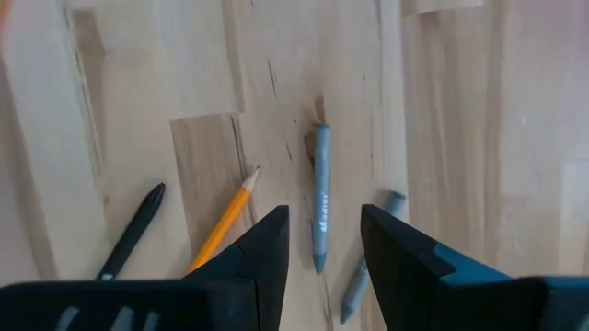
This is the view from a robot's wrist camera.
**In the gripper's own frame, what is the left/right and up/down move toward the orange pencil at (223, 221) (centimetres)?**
Shift 5.5 cm to the left and 3.5 cm down.

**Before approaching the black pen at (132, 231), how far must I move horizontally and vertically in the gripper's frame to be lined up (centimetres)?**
The in-plane displacement from the gripper axis to the black pen at (132, 231) amounts to 10.9 cm to the left and 4.1 cm down.

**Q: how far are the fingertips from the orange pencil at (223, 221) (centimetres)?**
It measures 8.5 cm.

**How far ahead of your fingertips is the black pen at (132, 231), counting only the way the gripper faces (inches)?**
The black pen at (132, 231) is 2.1 in ahead.

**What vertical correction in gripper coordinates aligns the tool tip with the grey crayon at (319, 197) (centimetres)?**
The gripper's vertical error to the grey crayon at (319, 197), expressed in its own frame, is 2.1 cm down.

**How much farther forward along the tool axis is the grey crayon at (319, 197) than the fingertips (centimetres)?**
Looks like 5.9 cm.

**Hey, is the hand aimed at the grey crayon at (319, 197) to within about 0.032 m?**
yes

